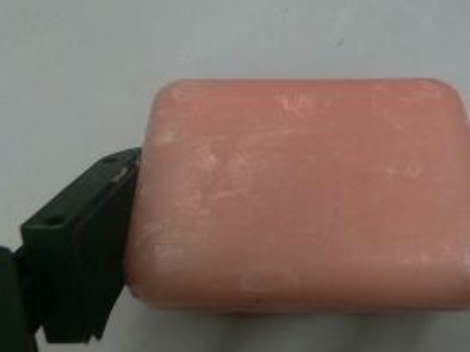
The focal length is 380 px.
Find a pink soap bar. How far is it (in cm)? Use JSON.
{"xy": [314, 207], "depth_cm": 7.4}
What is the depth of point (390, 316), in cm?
10.2
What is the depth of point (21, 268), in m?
0.063
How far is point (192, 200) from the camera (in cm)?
7.6
